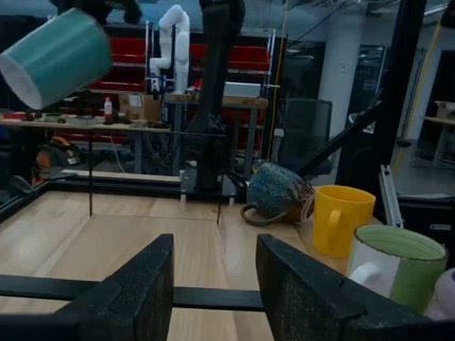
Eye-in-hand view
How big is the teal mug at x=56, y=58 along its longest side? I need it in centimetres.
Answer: about 14.4 centimetres
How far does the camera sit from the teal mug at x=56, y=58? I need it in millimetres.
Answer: about 433 millimetres
